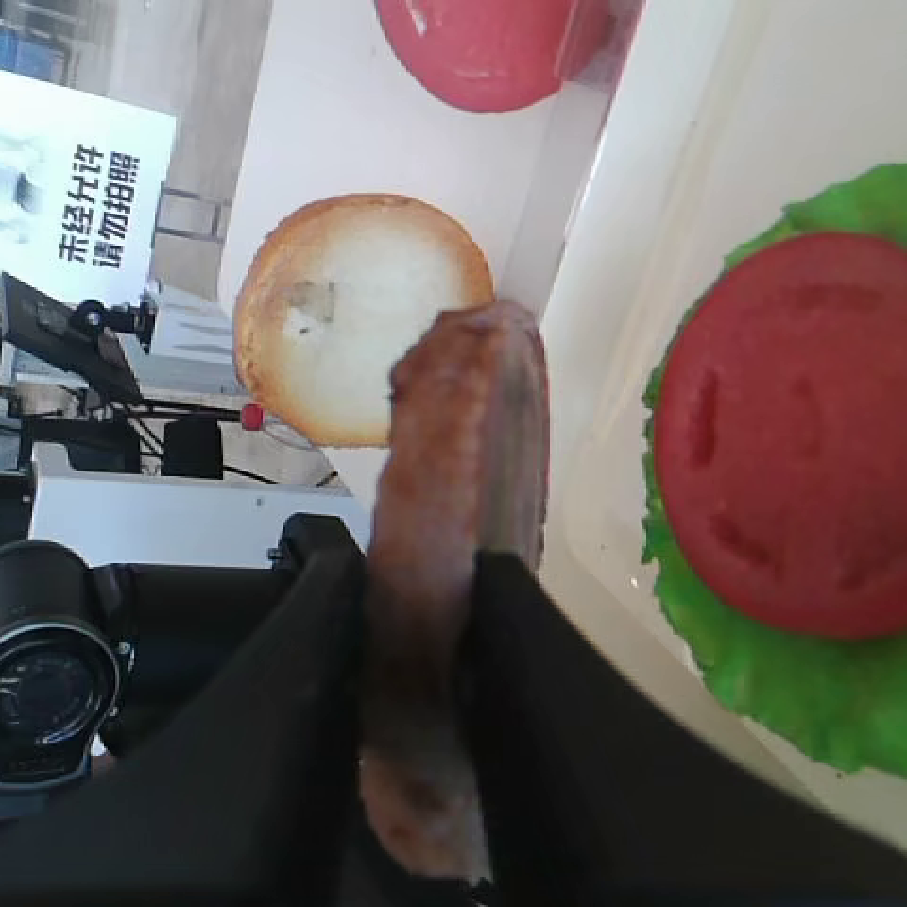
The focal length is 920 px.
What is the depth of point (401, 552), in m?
0.112
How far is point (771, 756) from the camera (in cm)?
22.6
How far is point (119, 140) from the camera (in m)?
2.708
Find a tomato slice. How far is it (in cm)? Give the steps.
Location: (838, 407)
Edges: (835, 233), (835, 635)
Span in the image = 635 - 233 = 402 px
True span ≈ 8.0 cm
Depth = focal length · true span / span in the image = 920 · 8.0 / 402 = 18.3 cm
